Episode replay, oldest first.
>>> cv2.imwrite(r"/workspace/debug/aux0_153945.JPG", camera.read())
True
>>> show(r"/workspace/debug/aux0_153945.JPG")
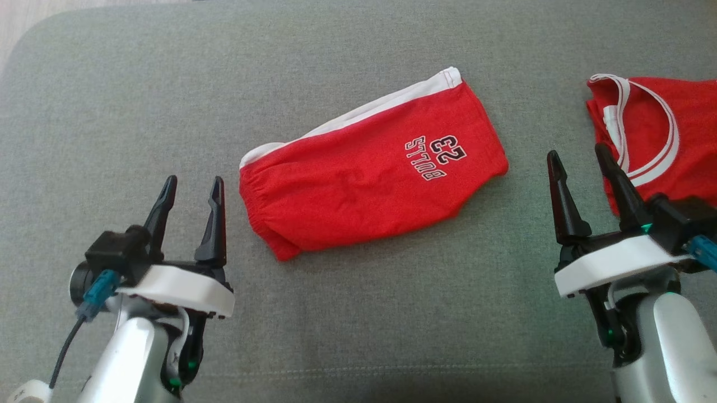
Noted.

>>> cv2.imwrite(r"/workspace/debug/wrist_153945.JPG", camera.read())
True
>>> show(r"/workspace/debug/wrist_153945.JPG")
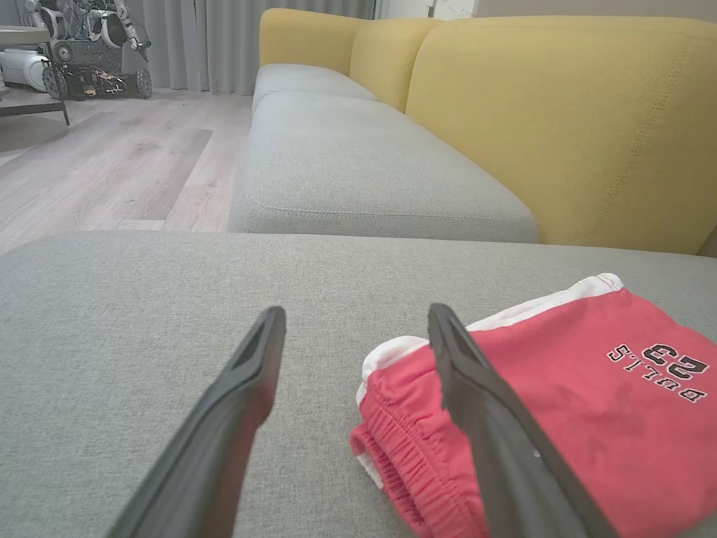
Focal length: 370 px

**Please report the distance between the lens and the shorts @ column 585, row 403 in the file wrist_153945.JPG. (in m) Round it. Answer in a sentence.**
The distance from the camera to the shorts @ column 585, row 403 in the file wrist_153945.JPG is 0.21 m.

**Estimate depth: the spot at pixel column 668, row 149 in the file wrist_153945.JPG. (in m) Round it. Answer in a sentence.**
Seen from the camera, the spot at pixel column 668, row 149 in the file wrist_153945.JPG lies at a depth of 0.57 m.

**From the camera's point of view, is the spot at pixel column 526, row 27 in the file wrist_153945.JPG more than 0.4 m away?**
Yes.

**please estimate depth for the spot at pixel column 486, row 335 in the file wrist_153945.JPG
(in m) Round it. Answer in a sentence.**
The spot at pixel column 486, row 335 in the file wrist_153945.JPG sits 0.24 m from the camera.

